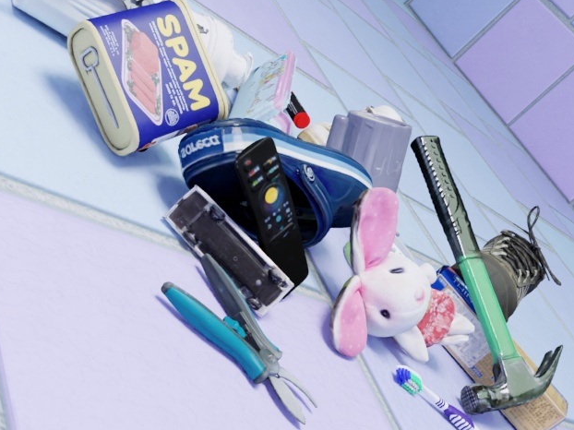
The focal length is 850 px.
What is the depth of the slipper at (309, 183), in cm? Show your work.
Edges: (178, 147), (352, 215)
Real size parallel to the image plane ≈ 16.9 cm
Apparent size = √((352 − 178)² + (215 − 147)²) = 187 px
Distance = focal length × real size / apparent size = 850 × 16.9 / 187 = 76.8 cm
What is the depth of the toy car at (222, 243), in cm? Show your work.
Edges: (178, 201), (279, 302)
Real size parallel to the image plane ≈ 11.5 cm
Apparent size = √((279 − 178)² + (302 − 201)²) = 143 px
Distance = focal length × real size / apparent size = 850 × 11.5 / 143 = 68.4 cm
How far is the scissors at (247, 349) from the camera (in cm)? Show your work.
Edges: (202, 265), (315, 404)
Real size parallel to the image plane ≈ 13.2 cm
Apparent size = √((315 − 202)² + (404 − 265)²) = 179 px
Distance = focal length × real size / apparent size = 850 × 13.2 / 179 = 62.7 cm
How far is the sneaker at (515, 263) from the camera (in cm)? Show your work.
Edges: (536, 206), (507, 320)
Real size parallel to the image plane ≈ 14.8 cm
Apparent size = √((536 − 507)² + (320 − 206)²) = 118 px
Distance = focal length × real size / apparent size = 850 × 14.8 / 118 = 106.6 cm
